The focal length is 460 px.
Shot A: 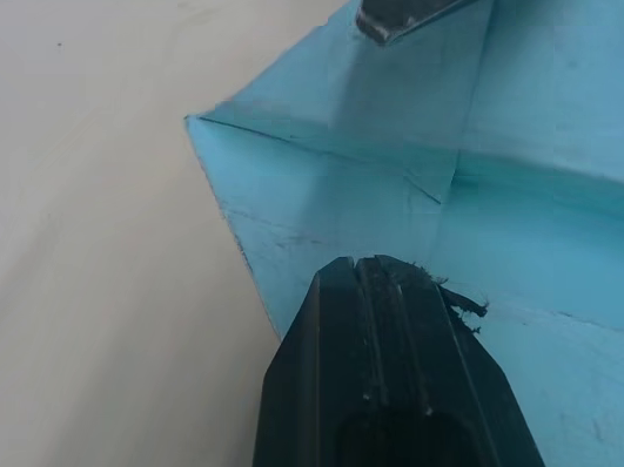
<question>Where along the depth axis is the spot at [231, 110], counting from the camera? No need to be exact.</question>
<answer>About 114 mm.</answer>
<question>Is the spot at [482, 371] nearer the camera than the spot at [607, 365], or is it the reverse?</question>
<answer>The spot at [482, 371].</answer>
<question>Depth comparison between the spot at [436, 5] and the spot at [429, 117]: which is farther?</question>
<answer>The spot at [429, 117].</answer>
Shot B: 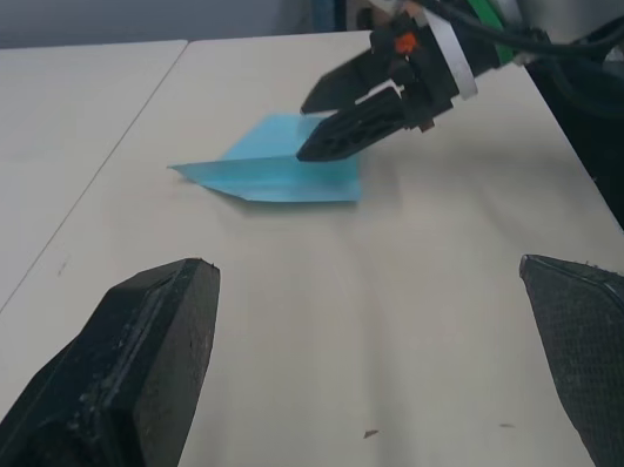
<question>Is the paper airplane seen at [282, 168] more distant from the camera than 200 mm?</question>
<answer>Yep.</answer>
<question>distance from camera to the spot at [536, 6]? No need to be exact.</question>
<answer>About 246 mm.</answer>
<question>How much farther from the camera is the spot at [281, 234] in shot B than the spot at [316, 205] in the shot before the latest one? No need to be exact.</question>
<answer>195 mm.</answer>
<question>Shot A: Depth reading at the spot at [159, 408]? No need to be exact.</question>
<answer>About 91 mm.</answer>
